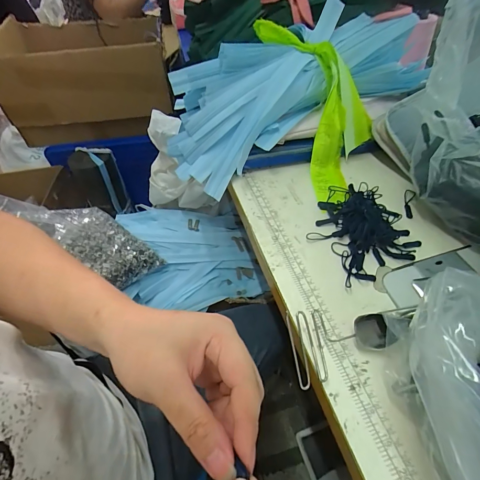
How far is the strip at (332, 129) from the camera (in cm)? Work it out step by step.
Endpoints: (272, 21), (339, 202)
Actual size ≈ 33.0 cm
Apparent size = √((339 − 272)² + (202 − 21)²) = 193 px
Focal length ≈ 290 px
Distance from the camera = focal length × actual size / apparent size = 290 × 33.0 / 193 = 49.6 cm
